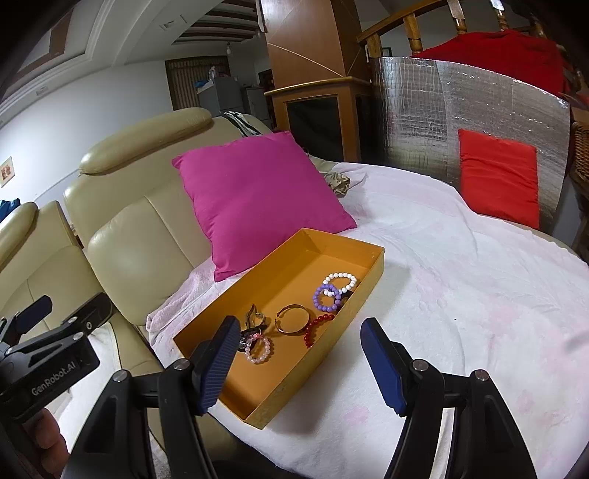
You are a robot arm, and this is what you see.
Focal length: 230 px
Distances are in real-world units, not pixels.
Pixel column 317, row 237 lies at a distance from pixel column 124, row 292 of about 0.501 m.
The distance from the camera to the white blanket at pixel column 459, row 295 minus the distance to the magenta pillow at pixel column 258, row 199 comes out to -0.148 m.
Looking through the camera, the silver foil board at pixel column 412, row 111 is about 0.781 m away.
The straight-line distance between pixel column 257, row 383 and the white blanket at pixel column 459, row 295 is 0.392 m.
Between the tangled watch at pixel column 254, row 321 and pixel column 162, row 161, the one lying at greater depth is pixel column 162, row 161.
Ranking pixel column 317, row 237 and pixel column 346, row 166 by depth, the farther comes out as pixel column 346, row 166.
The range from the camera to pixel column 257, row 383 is 0.300 m.
